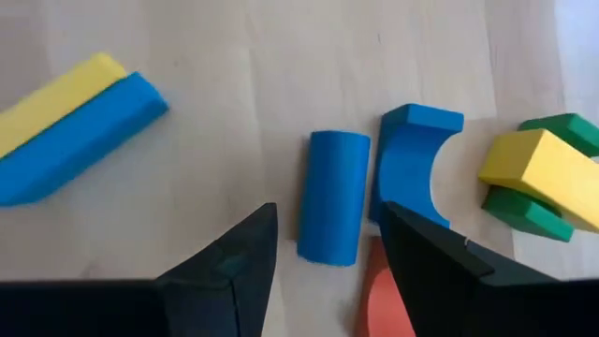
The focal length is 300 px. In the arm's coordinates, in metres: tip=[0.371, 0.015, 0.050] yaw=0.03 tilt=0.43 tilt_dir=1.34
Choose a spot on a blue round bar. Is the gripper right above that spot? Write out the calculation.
Blue round bar: at (334, 197)
Going straight down, the gripper lands at: (311, 213)
Error right in the image ≈ 0.010 m
Error up in the image ≈ 0.007 m
Image right, in the arm's axes = (cos(yaw), sin(yaw)) = (cos(0.03), sin(0.03)) = (1.000, 0.030)
Image up, in the arm's axes = (-sin(yaw), cos(yaw)) = (-0.030, 1.000)
Move = error right × image right + error up × image up = 0.010 × (1.000, 0.030) + 0.007 × (-0.030, 1.000) = (0.010, 0.007) m
Goal = tip + move = (0.371, 0.015) + (0.010, 0.007) = (0.381, 0.022) m
Length of the move = √(0.010² + 0.007²) = 0.012 m
Lined up (within 0.02 m)? 0.012 < 0.02, so yes
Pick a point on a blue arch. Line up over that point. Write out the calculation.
Blue arch: at (412, 163)
Going straight down, the gripper lands at: (311, 213)
Error right in the image ≈ 0.056 m
Error up in the image ≈ 0.024 m
Image right, in the arm's axes = (cos(yaw), sin(yaw)) = (cos(0.03), sin(0.03)) = (1.000, 0.030)
Image up, in the arm's axes = (-sin(yaw), cos(yaw)) = (-0.030, 1.000)
Move = error right × image right + error up × image up = 0.056 × (1.000, 0.030) + 0.024 × (-0.030, 1.000) = (0.055, 0.026) m
Goal = tip + move = (0.371, 0.015) + (0.055, 0.026) = (0.426, 0.041) m
Length of the move = √(0.055² + 0.026²) = 0.061 m
Lined up to begin with (within 0.02 m)? 0.061 ≥ 0.02, so no
